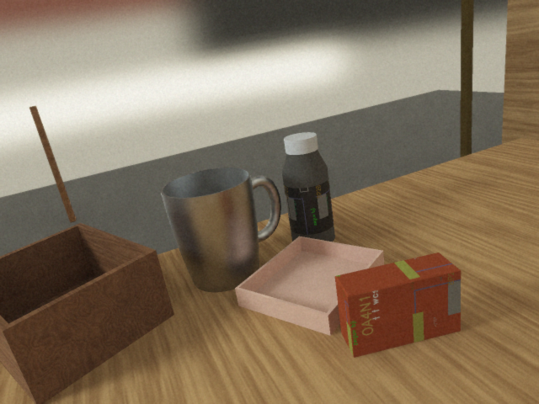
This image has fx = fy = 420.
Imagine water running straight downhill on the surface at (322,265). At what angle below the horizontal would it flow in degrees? 0 degrees
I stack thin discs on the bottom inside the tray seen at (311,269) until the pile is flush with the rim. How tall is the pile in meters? 0.014 metres
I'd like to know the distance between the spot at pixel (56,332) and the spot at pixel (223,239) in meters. 0.130 metres
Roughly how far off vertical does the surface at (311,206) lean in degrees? 0 degrees
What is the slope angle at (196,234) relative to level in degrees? 87 degrees
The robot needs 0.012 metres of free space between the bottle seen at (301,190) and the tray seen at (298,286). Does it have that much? no
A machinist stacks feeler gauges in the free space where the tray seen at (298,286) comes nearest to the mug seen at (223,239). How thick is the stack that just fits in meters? 0.011 metres
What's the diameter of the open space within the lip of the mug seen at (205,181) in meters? 0.072 metres
